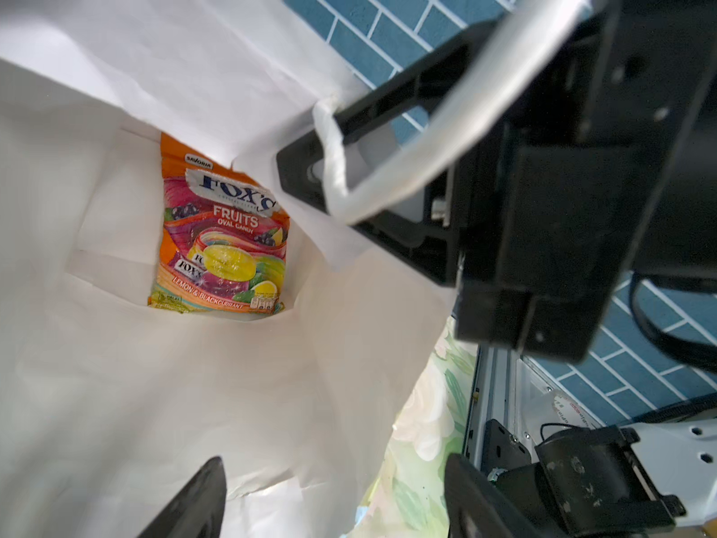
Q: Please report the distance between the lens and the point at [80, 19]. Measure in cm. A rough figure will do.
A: 7 centimeters
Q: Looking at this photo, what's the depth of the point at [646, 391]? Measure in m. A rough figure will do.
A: 0.53 meters
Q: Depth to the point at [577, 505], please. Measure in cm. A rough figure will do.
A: 25 centimeters
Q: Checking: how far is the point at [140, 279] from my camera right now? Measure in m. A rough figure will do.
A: 0.27 meters
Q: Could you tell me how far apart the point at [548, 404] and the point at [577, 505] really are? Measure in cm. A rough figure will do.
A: 22 centimeters
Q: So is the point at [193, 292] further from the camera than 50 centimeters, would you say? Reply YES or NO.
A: NO
